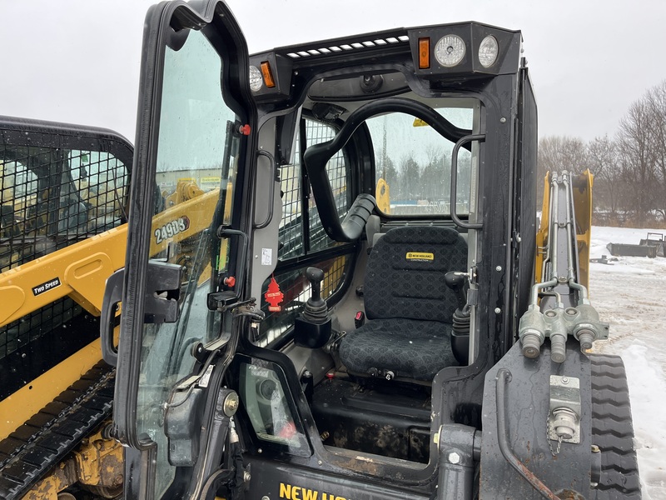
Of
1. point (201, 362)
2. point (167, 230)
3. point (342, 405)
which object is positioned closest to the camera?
point (167, 230)

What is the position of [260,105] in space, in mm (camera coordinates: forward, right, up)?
(2350, -342, 678)

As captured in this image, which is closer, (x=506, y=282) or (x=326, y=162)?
(x=506, y=282)

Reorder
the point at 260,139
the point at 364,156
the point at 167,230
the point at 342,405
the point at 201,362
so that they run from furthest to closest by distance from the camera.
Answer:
the point at 364,156 → the point at 342,405 → the point at 260,139 → the point at 201,362 → the point at 167,230

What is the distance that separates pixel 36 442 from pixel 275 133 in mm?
1949

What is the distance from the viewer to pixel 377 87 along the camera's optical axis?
2764 millimetres

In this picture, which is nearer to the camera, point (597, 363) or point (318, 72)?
point (318, 72)

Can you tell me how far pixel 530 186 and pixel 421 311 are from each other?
1.17 metres

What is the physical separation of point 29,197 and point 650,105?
30543 millimetres

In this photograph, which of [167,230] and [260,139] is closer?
[167,230]

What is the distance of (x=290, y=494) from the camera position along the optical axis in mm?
2199

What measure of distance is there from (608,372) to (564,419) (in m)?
1.34

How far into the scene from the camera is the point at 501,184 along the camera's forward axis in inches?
77.7

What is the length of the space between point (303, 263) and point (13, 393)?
1711 mm

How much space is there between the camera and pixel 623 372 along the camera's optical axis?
8.61 ft

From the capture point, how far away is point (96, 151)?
2.98 metres

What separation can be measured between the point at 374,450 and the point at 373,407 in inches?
8.7

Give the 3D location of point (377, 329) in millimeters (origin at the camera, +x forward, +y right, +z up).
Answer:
(3270, 291, -519)

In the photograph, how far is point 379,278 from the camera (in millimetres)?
3475

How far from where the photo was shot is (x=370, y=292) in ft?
11.5

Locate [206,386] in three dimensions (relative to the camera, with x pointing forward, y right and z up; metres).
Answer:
(1.98, -0.50, -0.54)

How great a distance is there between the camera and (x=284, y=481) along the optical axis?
222 cm

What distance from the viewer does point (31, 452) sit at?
2443 millimetres
